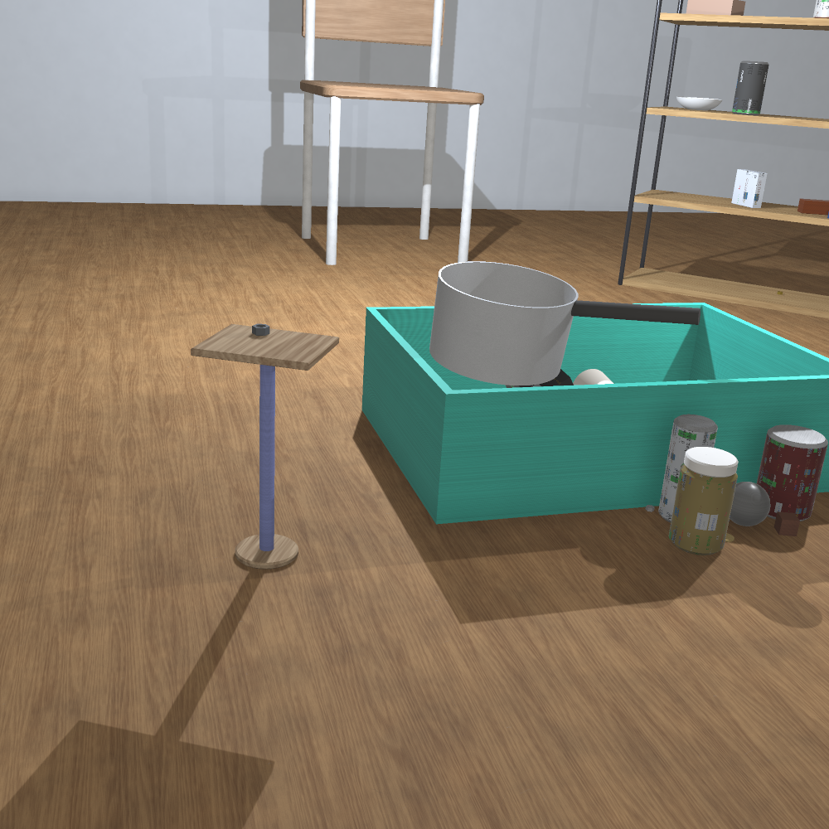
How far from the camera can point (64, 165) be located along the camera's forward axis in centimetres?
321.1

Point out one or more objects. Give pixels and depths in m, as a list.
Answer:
- ball [749, 504]: 1.163 m
- block [787, 524]: 1.171 m

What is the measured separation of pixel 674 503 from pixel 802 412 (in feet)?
0.856

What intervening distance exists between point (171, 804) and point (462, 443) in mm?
547

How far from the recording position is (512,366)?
4.184ft

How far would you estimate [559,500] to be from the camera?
118.8 centimetres

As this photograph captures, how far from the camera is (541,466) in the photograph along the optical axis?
3.812 ft

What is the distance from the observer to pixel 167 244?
105.06 inches

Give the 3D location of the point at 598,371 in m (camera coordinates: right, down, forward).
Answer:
(0.304, -0.071, 1.547)

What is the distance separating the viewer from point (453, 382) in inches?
59.85

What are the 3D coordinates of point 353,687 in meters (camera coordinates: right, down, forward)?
(-0.055, 0.246, 0.841)

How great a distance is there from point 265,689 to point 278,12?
292.1 cm

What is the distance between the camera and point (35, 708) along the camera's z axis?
79.0 cm

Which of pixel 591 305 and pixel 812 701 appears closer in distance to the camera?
pixel 812 701

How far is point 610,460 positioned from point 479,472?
17.7 cm

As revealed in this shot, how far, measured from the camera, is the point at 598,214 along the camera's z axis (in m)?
3.745

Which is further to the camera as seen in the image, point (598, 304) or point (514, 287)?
point (514, 287)

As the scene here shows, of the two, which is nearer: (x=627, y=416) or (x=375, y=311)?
(x=627, y=416)
